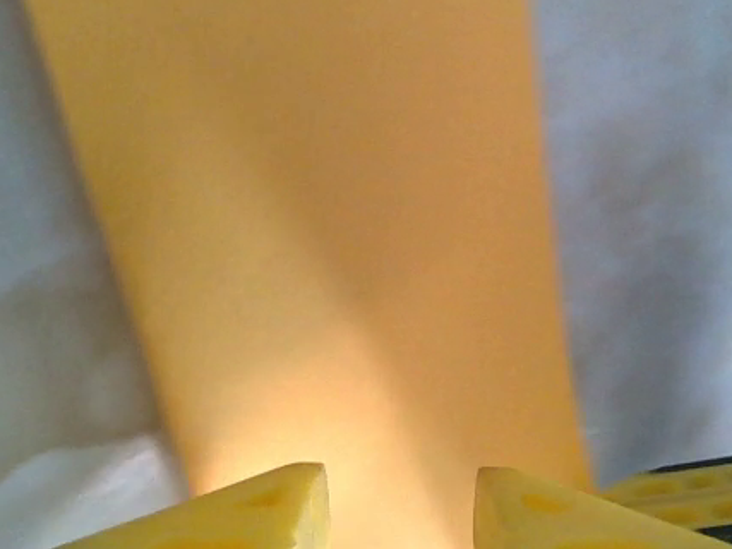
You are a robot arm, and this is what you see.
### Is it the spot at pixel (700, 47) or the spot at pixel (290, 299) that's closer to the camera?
the spot at pixel (290, 299)

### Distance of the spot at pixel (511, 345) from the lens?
6.4 inches

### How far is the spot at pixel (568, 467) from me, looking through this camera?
7.6 inches

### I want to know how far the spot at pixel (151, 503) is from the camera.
4.2 inches

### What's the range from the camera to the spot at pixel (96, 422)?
3.8 inches

